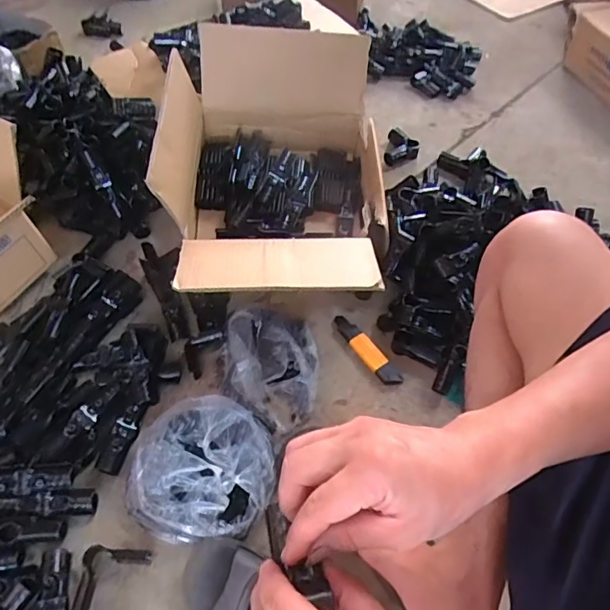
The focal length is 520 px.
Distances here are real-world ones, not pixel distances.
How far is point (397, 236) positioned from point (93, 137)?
61.3cm

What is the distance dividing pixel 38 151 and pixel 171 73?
361 mm

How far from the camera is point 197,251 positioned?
80.1cm

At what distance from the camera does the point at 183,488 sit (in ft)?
2.276

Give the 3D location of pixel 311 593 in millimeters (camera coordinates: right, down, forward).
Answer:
(4, 186, 333)

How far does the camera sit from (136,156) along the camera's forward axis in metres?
1.050

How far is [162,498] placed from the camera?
68.9cm

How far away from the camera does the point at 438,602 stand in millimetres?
532

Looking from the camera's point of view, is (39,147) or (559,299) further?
(39,147)

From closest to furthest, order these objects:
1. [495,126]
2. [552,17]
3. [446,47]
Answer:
[495,126] < [446,47] < [552,17]

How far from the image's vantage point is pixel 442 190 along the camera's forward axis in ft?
3.296

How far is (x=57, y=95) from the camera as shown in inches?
44.86

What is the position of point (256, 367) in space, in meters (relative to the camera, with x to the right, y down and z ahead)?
(-0.075, 0.096, 0.798)

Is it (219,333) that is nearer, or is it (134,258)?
(219,333)

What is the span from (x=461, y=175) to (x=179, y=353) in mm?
703

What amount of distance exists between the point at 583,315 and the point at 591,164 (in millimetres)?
821

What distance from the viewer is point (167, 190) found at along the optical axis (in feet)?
2.570

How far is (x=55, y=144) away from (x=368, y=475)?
0.987 m

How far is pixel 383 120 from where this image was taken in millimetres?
1244

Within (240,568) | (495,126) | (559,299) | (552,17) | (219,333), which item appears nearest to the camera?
(559,299)

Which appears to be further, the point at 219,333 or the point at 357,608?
the point at 219,333

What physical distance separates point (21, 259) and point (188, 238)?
0.304 m

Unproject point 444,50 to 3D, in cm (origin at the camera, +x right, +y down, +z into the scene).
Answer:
(36.9, -67.1, 136.1)
